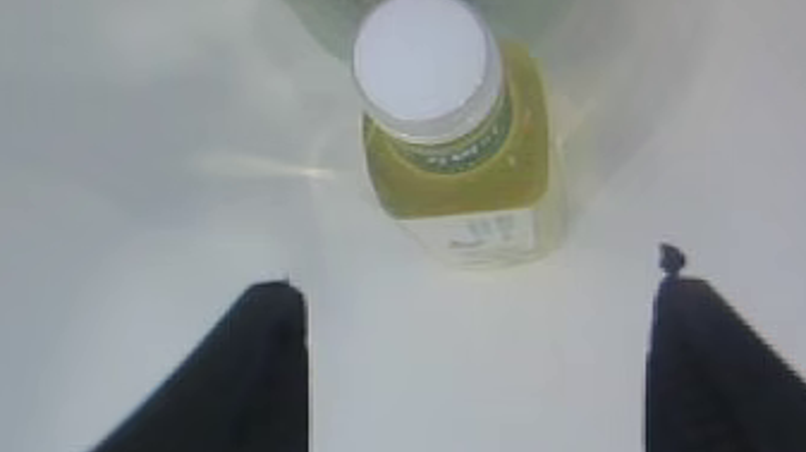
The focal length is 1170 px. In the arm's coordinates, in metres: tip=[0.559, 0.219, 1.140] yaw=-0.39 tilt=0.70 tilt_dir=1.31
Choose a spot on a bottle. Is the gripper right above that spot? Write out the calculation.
Bottle: pixel (455, 130)
Going straight down, the gripper lands at: (569, 434)
Error right in the image ≈ -0.025 m
Error up in the image ≈ 0.076 m
Image right, in the arm's axes = (cos(yaw), sin(yaw)) = (cos(-0.39), sin(-0.39)) = (0.925, -0.380)
Image up, in the arm's axes = (-sin(yaw), cos(yaw)) = (0.380, 0.925)
Move = error right × image right + error up × image up = -0.025 × (0.925, -0.380) + 0.076 × (0.380, 0.925) = (0.006, 0.080) m
Goal = tip + move = (0.559, 0.219) + (0.006, 0.080) = (0.565, 0.299) m
Length of the move = √(0.006² + 0.080²) = 0.080 m
Lined up (within 0.02 m)? 0.080 ≥ 0.02, so no
